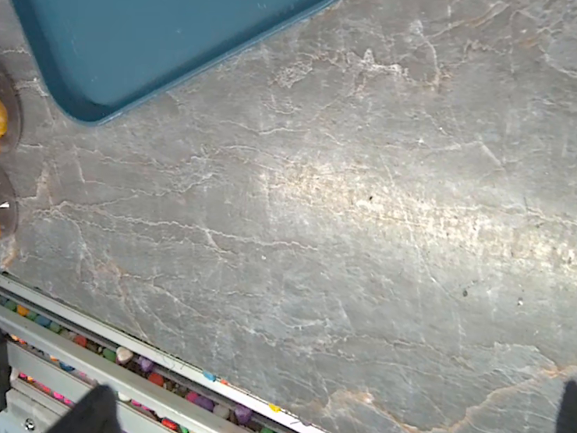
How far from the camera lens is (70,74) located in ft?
1.039

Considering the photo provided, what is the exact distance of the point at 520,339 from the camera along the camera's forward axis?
0.769 feet

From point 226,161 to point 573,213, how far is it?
169 millimetres

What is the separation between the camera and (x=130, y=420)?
409mm

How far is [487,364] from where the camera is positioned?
0.812 feet

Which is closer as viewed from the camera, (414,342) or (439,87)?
(439,87)

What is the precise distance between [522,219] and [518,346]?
0.185ft

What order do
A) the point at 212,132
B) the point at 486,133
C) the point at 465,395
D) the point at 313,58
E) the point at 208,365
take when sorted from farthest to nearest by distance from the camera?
the point at 208,365
the point at 212,132
the point at 465,395
the point at 313,58
the point at 486,133

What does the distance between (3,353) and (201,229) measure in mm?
247

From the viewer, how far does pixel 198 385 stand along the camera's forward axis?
0.394 meters

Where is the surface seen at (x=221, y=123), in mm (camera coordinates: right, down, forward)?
(-34, -47, 277)

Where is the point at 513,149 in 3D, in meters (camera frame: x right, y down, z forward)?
(0.093, -0.026, 0.206)

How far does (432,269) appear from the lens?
24.4 cm

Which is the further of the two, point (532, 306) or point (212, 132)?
point (212, 132)

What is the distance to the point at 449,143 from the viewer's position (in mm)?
218

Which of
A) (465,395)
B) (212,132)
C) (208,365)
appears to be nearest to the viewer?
(465,395)

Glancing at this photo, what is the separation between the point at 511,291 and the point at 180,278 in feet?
0.628

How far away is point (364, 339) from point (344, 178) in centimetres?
8.0

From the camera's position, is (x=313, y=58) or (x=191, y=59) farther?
(x=191, y=59)

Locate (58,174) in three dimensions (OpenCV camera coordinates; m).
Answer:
(-0.148, -0.029, 0.359)

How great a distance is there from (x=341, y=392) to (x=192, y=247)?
0.366 ft

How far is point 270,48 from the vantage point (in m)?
0.246

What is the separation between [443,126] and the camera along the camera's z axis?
0.710 ft
